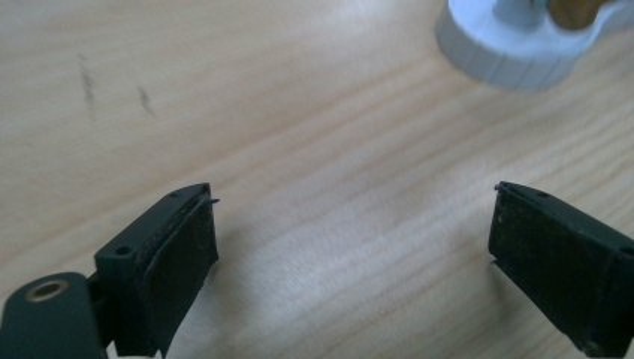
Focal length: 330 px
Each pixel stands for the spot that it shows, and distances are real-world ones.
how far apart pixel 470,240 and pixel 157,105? They're about 5.0 inches apart.
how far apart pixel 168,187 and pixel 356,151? They're about 2.7 inches apart.
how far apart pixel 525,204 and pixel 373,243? They're about 1.7 inches apart.
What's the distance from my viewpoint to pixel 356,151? It's about 4.7 inches away.
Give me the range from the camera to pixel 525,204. Its depth is about 2.9 inches.
